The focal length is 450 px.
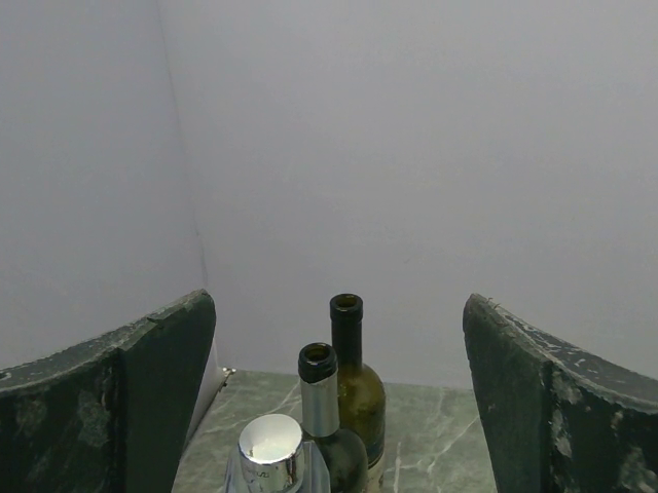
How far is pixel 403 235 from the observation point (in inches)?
24.42

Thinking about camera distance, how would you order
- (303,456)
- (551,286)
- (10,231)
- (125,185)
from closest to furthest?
1. (303,456)
2. (10,231)
3. (125,185)
4. (551,286)

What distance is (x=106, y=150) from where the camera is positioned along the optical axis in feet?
1.568

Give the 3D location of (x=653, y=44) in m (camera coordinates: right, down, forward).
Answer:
(0.363, -0.227, 0.472)

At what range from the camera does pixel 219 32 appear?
564 millimetres

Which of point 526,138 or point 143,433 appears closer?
point 143,433

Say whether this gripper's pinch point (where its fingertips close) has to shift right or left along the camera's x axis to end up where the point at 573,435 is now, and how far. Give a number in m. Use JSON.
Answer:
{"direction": "right", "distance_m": 0.038}

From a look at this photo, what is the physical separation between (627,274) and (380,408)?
1.332 feet

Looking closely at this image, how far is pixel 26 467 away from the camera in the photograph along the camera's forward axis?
2.66 inches

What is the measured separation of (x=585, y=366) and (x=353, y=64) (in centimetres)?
52.7

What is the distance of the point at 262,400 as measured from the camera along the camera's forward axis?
2.256 ft

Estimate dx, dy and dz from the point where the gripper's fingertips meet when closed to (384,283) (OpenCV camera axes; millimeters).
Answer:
(79, 37, 505)

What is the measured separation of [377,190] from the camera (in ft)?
1.975

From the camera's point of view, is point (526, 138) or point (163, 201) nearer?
point (526, 138)

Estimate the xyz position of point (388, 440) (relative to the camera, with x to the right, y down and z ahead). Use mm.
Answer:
(82, 267, 603)

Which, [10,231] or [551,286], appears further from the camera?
[551,286]

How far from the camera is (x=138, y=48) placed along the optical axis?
0.528 metres

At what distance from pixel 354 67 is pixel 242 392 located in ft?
1.659

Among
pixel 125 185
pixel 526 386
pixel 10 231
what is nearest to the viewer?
pixel 526 386

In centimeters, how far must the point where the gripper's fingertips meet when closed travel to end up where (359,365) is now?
27.7

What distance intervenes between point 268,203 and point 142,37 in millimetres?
254

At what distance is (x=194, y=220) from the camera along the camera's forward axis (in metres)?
0.670

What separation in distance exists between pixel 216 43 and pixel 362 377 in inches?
17.56

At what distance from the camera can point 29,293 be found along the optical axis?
38.4 centimetres

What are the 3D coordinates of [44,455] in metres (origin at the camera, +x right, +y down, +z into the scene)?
(-0.044, 0.033, 0.071)

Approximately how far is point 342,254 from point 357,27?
0.300 m

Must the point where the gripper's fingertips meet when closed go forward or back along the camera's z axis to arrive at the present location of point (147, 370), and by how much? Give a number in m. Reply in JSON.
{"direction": "back", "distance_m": 0.045}
